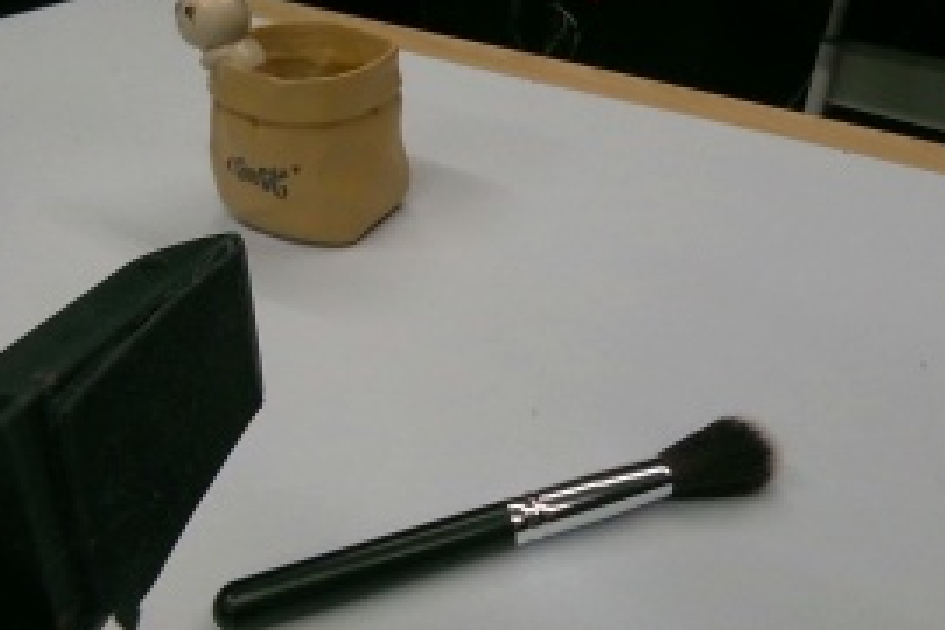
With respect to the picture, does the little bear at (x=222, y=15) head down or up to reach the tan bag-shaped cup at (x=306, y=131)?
down
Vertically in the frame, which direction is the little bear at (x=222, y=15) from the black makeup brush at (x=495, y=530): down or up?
up
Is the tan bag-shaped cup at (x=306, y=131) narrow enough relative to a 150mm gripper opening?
yes
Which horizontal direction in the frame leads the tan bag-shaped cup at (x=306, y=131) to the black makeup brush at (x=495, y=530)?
right
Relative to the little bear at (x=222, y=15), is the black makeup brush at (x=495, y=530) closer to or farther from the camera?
closer
